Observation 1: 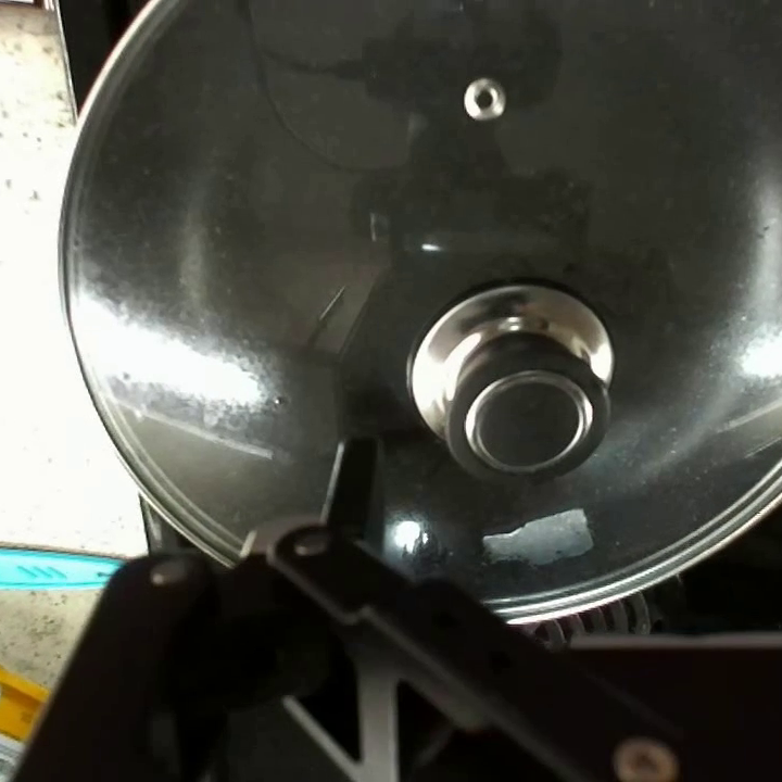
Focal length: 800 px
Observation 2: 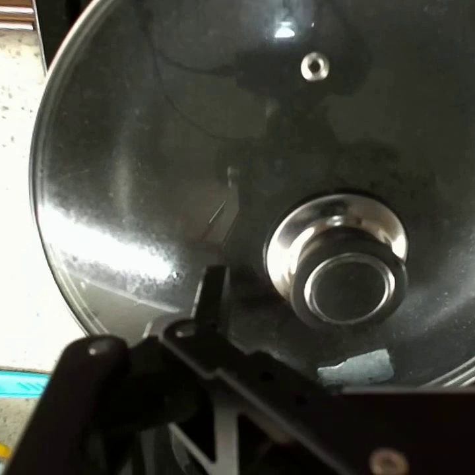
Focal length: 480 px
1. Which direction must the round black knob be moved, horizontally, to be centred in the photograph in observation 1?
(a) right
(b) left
b
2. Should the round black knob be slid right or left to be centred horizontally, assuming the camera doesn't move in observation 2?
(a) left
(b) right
a
